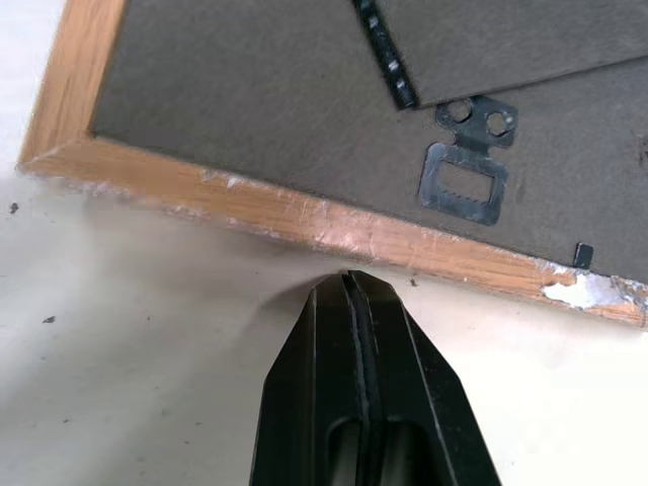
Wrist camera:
Input: What's the z-distance of the surface at column 70, row 319 from the camera?
Output: approximately 9.0 centimetres
Input: Need depth of the surface at column 437, row 188 from the camera.
Output: approximately 9.9 centimetres
Input: Find out if the surface at column 206, row 257 is farther than 6.3 centimetres from the camera
Reply YES or NO.
Output: YES
Input: distance camera the surface at column 433, row 172
Output: approximately 9.9 centimetres
Input: distance from camera to the surface at column 127, row 383?
Output: approximately 9.1 centimetres
Input: At what distance from the camera does the surface at column 57, row 140 appear?
Output: approximately 7.2 centimetres
Input: Camera distance of the surface at column 110, row 250?
Output: approximately 9.2 centimetres
Input: From the surface at column 206, row 257, how far is the surface at column 127, row 383?
Output: approximately 3.4 centimetres
